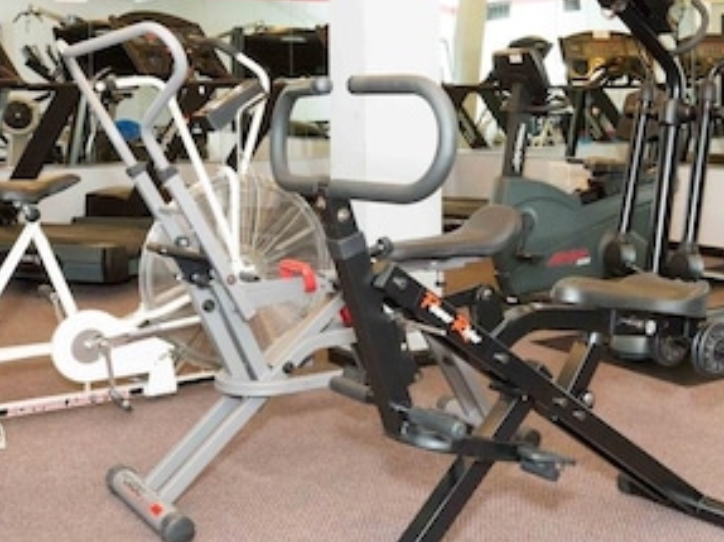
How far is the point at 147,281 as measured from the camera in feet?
11.4

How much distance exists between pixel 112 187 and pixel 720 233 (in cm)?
421

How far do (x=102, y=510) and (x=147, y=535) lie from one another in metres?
0.24

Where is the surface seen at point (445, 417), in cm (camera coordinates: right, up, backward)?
(16, -27, -201)

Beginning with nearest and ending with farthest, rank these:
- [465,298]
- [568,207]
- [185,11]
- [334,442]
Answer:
[465,298] < [334,442] < [568,207] < [185,11]

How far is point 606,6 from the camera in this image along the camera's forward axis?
12.8 feet

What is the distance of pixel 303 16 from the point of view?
8463 millimetres

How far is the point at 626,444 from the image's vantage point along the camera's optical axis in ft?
7.84

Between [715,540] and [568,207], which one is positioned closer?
[715,540]

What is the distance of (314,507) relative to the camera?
2.83m

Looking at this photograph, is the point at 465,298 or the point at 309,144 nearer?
the point at 465,298

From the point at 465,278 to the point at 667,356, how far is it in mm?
3349

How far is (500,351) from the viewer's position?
6.94 ft

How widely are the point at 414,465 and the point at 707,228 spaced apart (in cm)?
428

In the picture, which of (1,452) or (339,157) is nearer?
(1,452)

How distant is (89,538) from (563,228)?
119 inches

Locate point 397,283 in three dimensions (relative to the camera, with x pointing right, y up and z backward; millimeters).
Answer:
(67, -22, -1987)

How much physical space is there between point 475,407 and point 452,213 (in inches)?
135

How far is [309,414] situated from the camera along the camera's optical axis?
363 centimetres

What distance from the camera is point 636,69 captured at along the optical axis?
6269 mm

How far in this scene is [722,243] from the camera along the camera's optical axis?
6.65m

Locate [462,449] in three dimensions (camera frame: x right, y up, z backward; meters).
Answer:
(0.19, -0.33, -2.02)

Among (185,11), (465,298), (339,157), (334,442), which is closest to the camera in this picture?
(465,298)
